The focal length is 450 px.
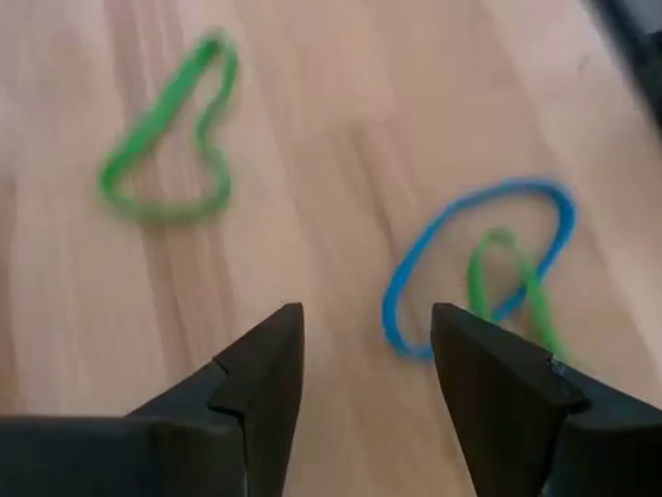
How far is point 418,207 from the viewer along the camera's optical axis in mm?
144

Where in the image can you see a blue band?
[403,275]

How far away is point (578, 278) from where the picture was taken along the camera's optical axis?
141 millimetres

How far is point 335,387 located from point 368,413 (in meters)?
0.011

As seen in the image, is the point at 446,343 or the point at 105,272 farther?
the point at 105,272

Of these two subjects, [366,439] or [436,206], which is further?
[436,206]

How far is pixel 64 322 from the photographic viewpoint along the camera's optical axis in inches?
4.83

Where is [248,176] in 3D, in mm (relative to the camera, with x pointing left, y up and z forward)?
(26, 23, 142)

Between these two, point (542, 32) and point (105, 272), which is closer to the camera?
point (105, 272)

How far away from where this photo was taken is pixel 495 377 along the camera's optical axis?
0.075 metres

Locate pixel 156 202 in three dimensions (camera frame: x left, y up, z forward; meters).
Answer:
(0.054, 0.014, 0.136)

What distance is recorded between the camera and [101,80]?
5.85 inches

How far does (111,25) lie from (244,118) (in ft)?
0.199

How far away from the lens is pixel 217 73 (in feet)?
0.502

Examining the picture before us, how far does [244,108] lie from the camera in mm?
150

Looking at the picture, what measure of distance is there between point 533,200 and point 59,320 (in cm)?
14.9

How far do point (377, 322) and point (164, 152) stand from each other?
85 millimetres

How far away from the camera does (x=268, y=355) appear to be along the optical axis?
7.6cm
